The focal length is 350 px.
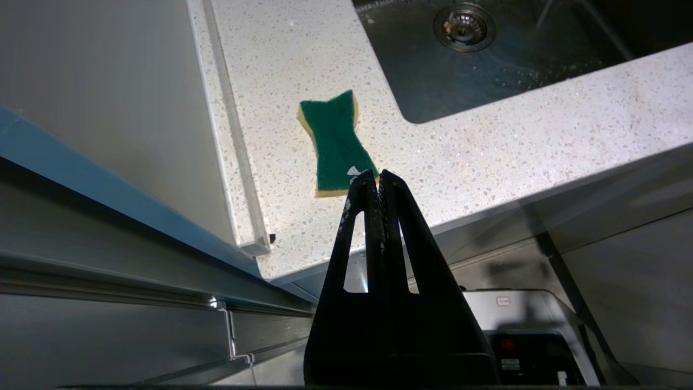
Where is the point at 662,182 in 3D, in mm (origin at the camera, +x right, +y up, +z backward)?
(572, 31, -635)

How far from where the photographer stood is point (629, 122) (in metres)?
0.335

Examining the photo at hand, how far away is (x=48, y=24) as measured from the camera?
0.118 metres

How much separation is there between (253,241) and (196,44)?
19.2 centimetres

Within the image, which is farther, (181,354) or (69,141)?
(181,354)

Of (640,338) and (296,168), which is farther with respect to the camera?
(640,338)

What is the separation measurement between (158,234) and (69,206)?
0.069m

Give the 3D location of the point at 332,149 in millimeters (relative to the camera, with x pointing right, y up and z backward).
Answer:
(-13, 45, -316)

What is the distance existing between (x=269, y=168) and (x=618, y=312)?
972 mm

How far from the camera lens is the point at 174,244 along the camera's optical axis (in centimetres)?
24.5

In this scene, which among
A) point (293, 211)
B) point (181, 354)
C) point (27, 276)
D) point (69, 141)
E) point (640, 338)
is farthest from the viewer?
point (640, 338)

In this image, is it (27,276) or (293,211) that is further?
(293,211)

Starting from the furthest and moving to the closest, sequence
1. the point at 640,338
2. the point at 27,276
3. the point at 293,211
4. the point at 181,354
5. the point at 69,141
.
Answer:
1. the point at 640,338
2. the point at 293,211
3. the point at 181,354
4. the point at 27,276
5. the point at 69,141

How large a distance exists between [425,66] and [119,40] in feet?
1.840

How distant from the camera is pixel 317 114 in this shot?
1.082 feet

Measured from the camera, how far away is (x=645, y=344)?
0.817 metres

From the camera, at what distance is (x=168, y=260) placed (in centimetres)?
23.5

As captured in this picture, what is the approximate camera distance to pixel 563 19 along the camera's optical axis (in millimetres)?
663

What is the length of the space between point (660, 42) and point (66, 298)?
80.0 cm

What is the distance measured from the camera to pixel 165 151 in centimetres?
18.3

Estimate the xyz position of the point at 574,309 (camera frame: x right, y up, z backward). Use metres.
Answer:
(0.677, -0.325, -1.047)

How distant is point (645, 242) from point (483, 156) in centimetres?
65.2

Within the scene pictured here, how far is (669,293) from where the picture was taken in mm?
712
